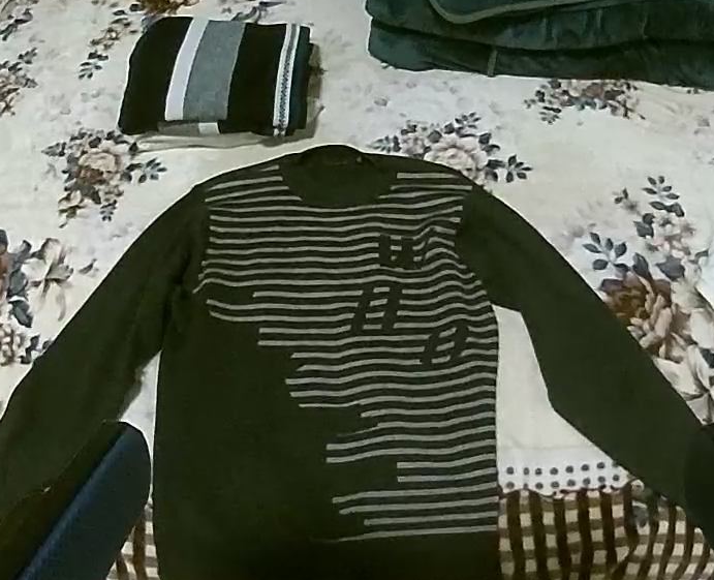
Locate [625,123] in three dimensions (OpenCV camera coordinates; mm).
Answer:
(468, -289, 1023)

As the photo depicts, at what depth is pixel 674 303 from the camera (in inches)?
33.63

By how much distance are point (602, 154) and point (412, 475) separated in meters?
0.617

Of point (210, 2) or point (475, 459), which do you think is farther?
point (210, 2)

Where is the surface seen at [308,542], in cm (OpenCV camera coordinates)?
(-6.1, 29.4, 70.7)

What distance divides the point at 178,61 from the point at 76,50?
391 millimetres

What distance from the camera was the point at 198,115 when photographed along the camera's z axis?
3.054 ft

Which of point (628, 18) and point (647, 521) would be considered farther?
point (628, 18)

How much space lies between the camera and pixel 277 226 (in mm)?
922

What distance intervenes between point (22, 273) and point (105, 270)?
14.8 centimetres

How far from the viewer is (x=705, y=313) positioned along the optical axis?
84.3cm

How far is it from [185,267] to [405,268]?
0.310 meters

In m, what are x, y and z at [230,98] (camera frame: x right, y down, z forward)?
(-0.198, -0.290, 0.942)

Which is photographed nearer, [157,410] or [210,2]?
[157,410]

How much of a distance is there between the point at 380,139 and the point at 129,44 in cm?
56.9

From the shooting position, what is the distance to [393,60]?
109.0 centimetres

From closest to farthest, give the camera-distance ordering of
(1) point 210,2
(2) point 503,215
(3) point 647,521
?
(3) point 647,521
(2) point 503,215
(1) point 210,2

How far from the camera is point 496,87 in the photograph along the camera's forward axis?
1.076 meters

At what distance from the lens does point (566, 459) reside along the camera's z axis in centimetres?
74.7

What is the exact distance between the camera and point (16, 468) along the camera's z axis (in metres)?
0.731

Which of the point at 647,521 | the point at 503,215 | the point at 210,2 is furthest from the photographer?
the point at 210,2

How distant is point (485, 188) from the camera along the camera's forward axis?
3.180 ft

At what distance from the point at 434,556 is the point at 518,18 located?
2.695 ft
